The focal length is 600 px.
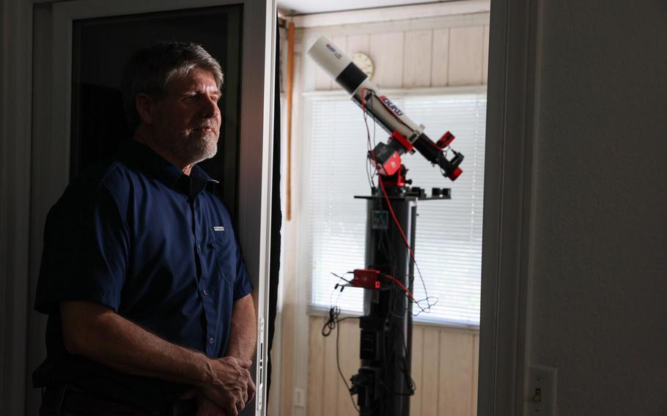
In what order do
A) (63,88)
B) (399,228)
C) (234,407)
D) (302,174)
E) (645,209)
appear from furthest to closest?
(302,174), (399,228), (63,88), (234,407), (645,209)

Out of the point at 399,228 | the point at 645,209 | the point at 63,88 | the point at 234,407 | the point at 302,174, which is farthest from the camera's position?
the point at 302,174

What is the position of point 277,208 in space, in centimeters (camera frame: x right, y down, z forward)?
(-19, 0, 198)

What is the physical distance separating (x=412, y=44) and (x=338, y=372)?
6.44 feet

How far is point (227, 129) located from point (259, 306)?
495mm

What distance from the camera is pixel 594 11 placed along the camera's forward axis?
3.83ft

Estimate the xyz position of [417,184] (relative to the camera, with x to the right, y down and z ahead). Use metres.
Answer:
(0.48, -0.13, 3.38)

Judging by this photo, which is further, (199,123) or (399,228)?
(399,228)

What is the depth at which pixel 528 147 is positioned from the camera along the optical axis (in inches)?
47.9

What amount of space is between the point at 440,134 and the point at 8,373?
2356 millimetres

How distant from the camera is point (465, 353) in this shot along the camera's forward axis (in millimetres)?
3297

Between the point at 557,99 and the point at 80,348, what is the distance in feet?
3.86

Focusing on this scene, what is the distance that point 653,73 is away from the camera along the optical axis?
1.13 meters

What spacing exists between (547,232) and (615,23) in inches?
16.8

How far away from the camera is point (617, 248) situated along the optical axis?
1163 mm

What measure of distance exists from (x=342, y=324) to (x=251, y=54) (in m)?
2.26

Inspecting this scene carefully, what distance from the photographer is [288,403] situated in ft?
12.1

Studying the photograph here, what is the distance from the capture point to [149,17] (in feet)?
5.52

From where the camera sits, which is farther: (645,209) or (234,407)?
(234,407)

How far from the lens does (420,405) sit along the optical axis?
3.40 meters

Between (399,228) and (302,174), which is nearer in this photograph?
(399,228)

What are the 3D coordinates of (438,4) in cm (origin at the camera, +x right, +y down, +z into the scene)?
(58, -112, 326)

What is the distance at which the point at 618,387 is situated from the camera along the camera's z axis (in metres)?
1.17
